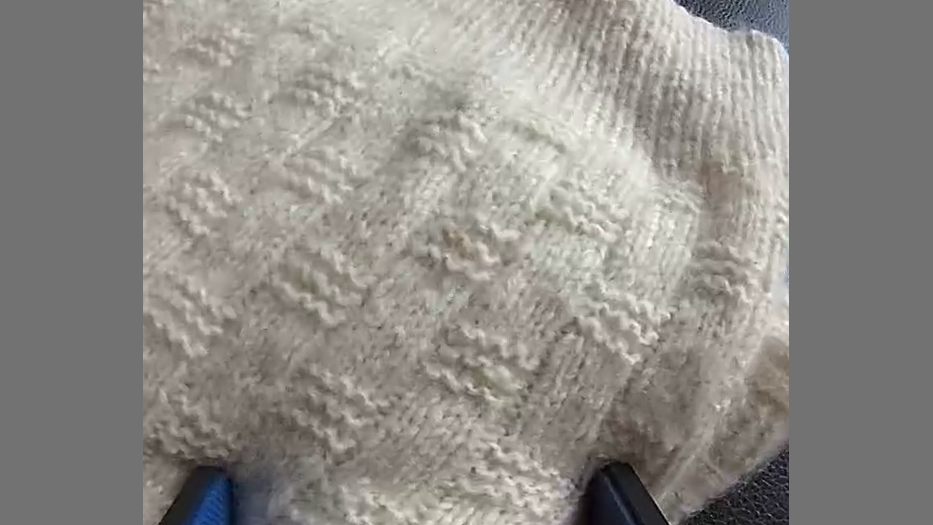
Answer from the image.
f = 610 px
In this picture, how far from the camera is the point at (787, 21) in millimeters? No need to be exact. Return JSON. {"answer_mm": 171}
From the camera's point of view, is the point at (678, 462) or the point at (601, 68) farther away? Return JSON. {"answer": "point at (601, 68)"}
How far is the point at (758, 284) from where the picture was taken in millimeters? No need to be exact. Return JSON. {"answer_mm": 110}
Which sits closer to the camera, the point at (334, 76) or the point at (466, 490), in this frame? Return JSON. {"answer": "point at (466, 490)"}
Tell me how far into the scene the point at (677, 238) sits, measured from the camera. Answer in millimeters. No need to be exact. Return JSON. {"answer_mm": 118}
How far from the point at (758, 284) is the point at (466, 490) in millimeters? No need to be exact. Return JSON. {"answer_mm": 69}
